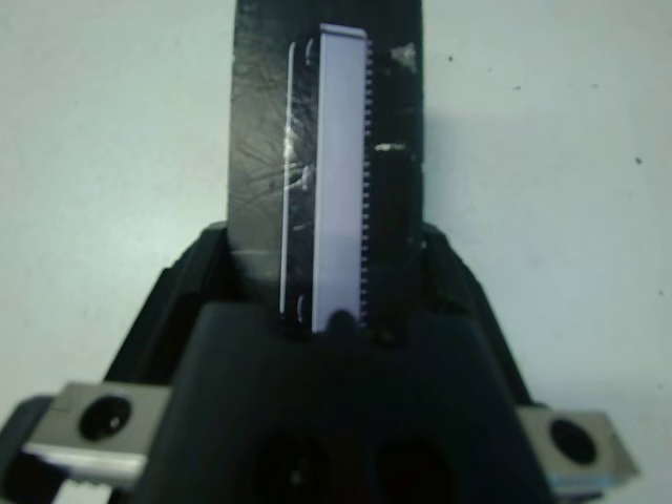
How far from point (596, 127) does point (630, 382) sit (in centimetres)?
9.5

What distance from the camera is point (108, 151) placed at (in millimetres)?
111

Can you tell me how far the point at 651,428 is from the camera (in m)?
0.095

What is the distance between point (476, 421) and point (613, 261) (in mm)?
106

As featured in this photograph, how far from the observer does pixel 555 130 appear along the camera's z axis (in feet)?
0.390

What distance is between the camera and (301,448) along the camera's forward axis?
40 mm

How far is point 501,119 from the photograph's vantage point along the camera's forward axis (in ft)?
0.390

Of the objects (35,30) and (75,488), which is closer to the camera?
(75,488)

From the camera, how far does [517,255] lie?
0.349ft

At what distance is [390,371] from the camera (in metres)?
0.048

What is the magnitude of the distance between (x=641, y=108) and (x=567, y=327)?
101 millimetres

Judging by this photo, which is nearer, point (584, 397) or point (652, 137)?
point (584, 397)

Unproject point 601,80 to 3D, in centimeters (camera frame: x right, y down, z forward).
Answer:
(11.8, -7.2, 12.5)

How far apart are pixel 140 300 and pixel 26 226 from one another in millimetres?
49

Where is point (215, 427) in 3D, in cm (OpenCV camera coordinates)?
(-1.3, 2.3, 4.1)

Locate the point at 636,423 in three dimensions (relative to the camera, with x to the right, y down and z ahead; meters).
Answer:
(0.104, 0.055, 0.096)

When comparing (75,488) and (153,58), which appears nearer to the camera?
(75,488)

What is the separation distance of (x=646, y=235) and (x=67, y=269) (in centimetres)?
20.2

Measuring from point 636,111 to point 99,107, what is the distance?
213 mm

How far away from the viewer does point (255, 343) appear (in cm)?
5.1

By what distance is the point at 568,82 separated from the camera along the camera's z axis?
0.124 meters
